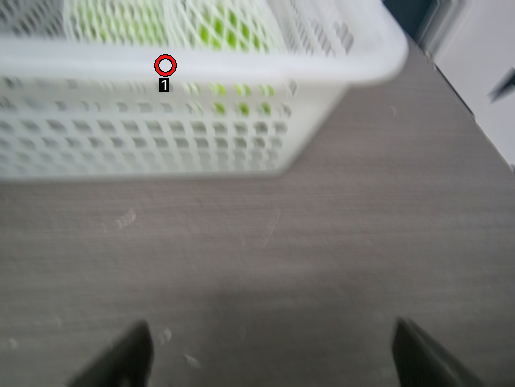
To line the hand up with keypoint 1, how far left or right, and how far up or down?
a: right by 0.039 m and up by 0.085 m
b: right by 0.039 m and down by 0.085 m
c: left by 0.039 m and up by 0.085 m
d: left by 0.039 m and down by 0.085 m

c

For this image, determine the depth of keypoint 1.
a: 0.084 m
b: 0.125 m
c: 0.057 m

a

